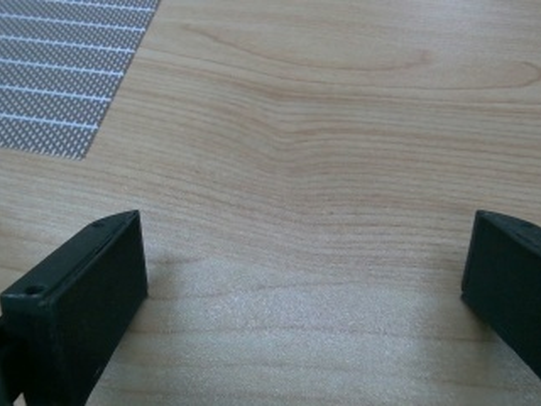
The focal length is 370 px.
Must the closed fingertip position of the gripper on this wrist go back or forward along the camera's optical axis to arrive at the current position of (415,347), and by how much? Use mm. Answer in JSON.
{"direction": "back", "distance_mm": 19}

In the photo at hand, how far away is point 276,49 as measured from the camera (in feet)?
0.47

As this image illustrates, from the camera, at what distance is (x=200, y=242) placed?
10.7 centimetres

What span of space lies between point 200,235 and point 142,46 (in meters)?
0.09

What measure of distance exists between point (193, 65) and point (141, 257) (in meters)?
0.09

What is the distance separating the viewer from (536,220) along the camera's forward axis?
11.0 cm

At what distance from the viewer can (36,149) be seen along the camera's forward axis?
0.12 meters

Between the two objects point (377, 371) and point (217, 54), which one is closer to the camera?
point (377, 371)

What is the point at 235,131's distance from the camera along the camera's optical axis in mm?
125

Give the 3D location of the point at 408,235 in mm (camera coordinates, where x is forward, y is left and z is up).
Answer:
(107, -40, -10)

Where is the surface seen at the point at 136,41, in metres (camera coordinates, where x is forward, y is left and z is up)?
(0.146, 0.054, 0.064)

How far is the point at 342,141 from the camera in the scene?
0.405 feet

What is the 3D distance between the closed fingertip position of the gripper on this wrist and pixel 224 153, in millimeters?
35

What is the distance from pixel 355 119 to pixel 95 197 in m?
0.09

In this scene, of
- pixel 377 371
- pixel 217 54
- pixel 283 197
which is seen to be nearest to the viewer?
pixel 377 371

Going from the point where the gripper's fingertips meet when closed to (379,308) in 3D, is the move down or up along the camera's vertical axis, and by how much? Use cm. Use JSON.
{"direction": "down", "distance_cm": 2.2}

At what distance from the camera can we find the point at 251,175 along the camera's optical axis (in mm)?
117

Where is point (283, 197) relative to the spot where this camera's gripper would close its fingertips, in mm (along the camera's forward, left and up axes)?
(1, 6, 8)

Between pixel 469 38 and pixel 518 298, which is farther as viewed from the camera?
pixel 469 38

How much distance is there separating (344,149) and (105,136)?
0.08 m

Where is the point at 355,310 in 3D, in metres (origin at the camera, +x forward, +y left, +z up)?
(0.098, -0.023, -0.029)

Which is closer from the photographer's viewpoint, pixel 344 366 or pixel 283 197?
pixel 344 366

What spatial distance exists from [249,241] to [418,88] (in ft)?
0.28

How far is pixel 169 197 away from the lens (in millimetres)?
114

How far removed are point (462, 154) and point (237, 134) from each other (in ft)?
0.25

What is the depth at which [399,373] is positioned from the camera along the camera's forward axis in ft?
0.30

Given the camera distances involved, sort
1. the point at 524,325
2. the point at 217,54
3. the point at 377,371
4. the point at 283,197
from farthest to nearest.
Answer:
the point at 217,54, the point at 283,197, the point at 377,371, the point at 524,325
